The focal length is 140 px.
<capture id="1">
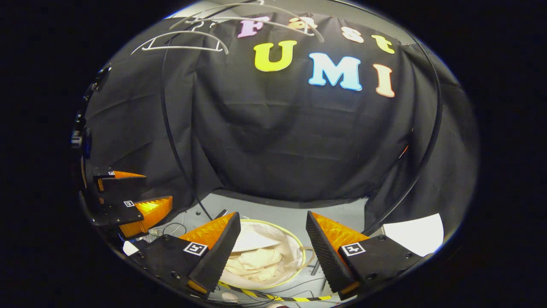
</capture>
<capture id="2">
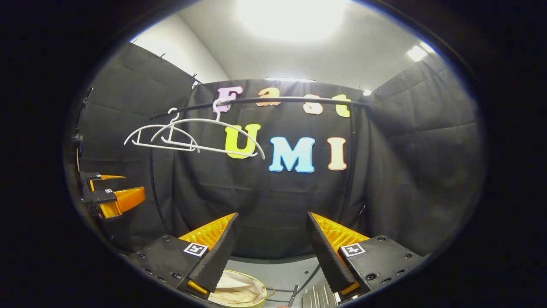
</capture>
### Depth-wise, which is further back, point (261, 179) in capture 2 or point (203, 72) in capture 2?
Point (203, 72) in capture 2 is further away.

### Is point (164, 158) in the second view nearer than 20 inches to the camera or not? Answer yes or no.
No

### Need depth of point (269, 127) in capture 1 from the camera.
Maybe 32.3 inches.

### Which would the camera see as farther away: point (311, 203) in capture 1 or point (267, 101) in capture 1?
Looks like point (311, 203) in capture 1.

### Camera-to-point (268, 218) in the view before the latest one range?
About 35.5 inches from the camera.

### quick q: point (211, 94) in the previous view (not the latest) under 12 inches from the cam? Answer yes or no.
No

